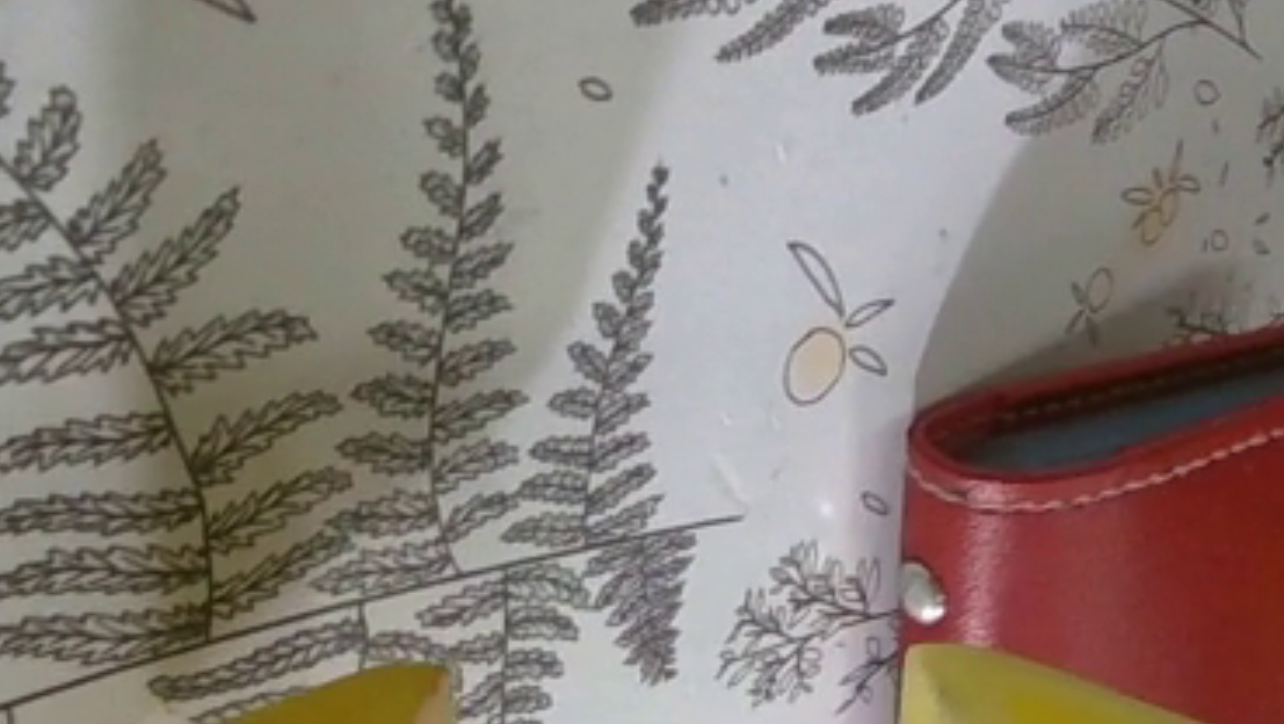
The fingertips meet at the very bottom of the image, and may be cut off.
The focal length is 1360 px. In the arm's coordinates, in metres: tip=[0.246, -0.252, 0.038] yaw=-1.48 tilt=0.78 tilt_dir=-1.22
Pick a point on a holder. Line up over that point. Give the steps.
Holder: at (1202, 520)
Where the gripper would land: (484, 597)
Gap right in the picture ≈ 0.071 m
Gap up in the picture ≈ -0.010 m (as if seen from straight overhead; perspective puts the point's pixel above the landing spot)
Picture right, in the arm's axes = (cos(yaw), sin(yaw)) = (cos(-1.48), sin(-1.48)) = (0.091, -0.996)
Picture up, in the arm's axes = (-sin(yaw), cos(yaw)) = (0.996, 0.091)
Move = gap right * picture right + gap up * picture up = 0.071 * (0.091, -0.996) + (-0.010) * (0.996, 0.091) = (-0.003, -0.072) m
New position = tip + move = (0.246, -0.252) + (-0.003, -0.072) = (0.243, -0.324) m
Length of the move = sqrt((-0.003)^2 + (-0.072)^2) = 0.072 m
Already lined up (within 0.02 m)? 0.072 >= 0.02, so no
